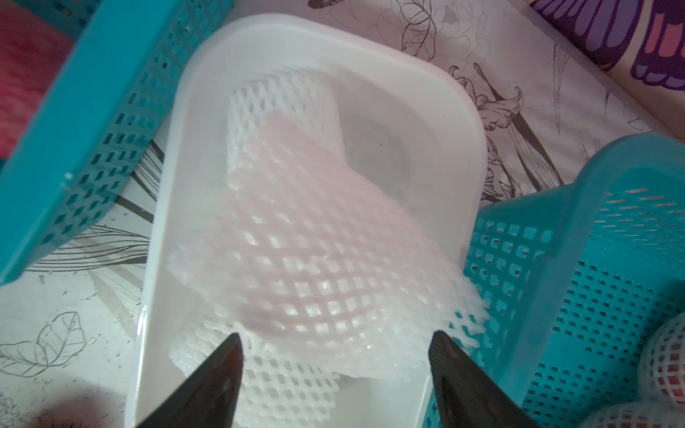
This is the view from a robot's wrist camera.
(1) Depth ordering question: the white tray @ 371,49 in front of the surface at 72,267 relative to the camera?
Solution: Yes.
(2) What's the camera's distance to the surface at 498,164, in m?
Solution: 0.206 m.
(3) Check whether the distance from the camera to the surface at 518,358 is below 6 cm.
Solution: No.
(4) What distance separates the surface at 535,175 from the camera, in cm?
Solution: 21.2 cm.
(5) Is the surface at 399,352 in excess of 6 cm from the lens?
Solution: Yes.
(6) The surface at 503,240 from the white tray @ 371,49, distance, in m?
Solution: 0.132 m.
